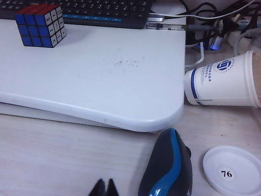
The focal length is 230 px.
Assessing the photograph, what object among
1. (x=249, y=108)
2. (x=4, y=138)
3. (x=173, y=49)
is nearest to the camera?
(x=4, y=138)

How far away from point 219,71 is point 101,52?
0.621 feet

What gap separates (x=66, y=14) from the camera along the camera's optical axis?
0.49 meters

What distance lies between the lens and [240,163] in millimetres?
271

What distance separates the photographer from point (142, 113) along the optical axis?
0.865 ft

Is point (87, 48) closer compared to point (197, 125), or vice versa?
point (197, 125)

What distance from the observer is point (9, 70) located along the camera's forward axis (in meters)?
0.35

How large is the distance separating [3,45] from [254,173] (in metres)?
0.45

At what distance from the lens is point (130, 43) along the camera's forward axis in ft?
1.35

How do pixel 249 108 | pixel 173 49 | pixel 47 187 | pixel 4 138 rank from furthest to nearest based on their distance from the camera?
1. pixel 173 49
2. pixel 249 108
3. pixel 4 138
4. pixel 47 187

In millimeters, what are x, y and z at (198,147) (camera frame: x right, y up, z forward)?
(87, -64, 292)

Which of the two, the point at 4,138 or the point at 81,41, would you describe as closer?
the point at 4,138

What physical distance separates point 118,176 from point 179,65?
0.19m

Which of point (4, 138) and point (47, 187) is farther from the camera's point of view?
point (4, 138)

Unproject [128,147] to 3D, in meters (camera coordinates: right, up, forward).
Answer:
(-0.003, -0.064, 0.290)

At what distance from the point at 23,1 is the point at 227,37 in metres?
0.48

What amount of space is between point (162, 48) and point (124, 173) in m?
0.23

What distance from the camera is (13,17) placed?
0.51 m

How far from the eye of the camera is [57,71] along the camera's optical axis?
34.0 cm

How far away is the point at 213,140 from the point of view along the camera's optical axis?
0.986 feet

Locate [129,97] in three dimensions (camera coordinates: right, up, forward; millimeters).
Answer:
(-2, 1, 286)

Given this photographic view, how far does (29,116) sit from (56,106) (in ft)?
0.24

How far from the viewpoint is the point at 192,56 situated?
0.46 m
